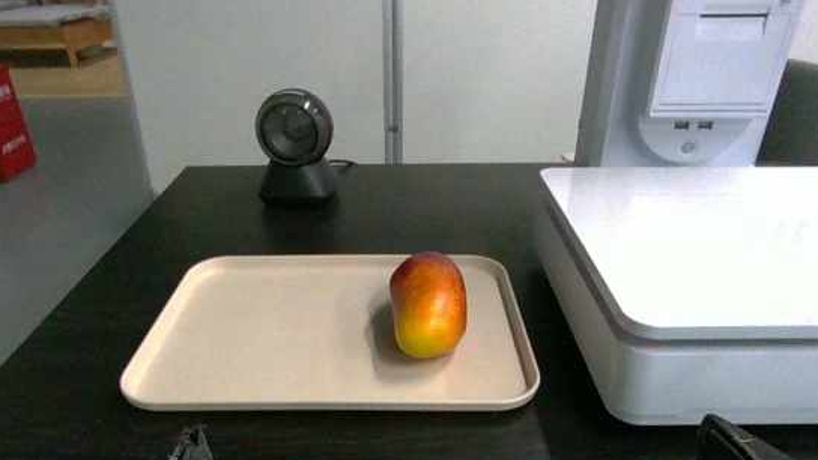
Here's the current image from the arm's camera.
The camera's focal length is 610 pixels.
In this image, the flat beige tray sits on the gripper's left.
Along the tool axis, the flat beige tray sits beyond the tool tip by 34.1 centimetres.
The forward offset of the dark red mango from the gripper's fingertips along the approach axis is 30.7 centimetres.
